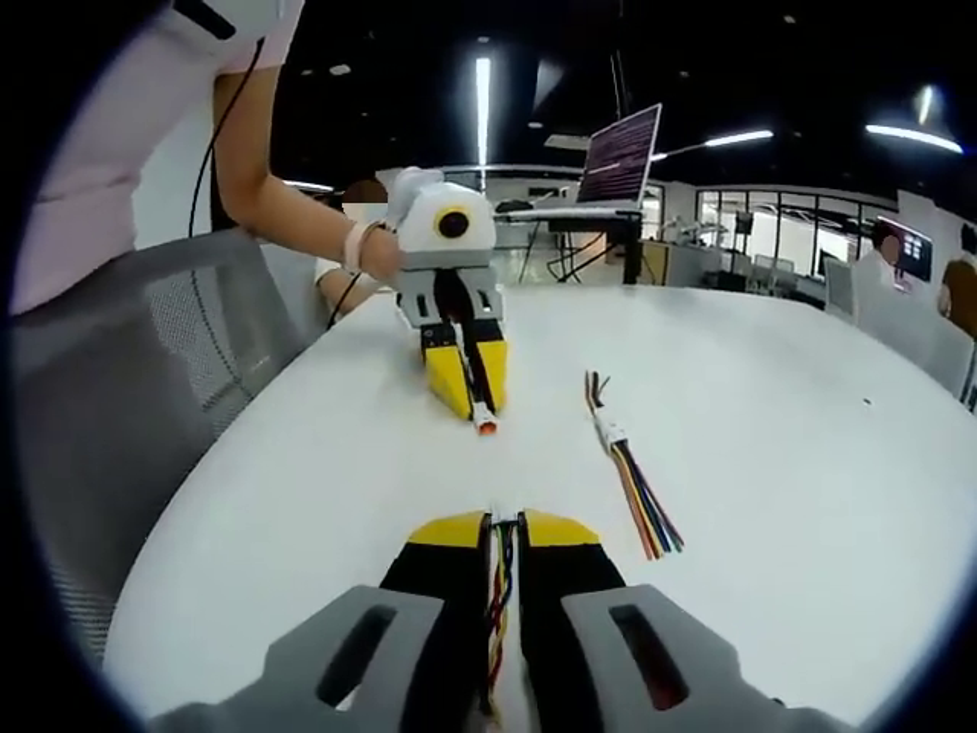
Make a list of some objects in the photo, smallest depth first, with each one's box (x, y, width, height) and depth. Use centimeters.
1. black desk: [496, 209, 147, 75]; 55.4 cm
2. laptop: [496, 104, 167, 119]; 57.3 cm

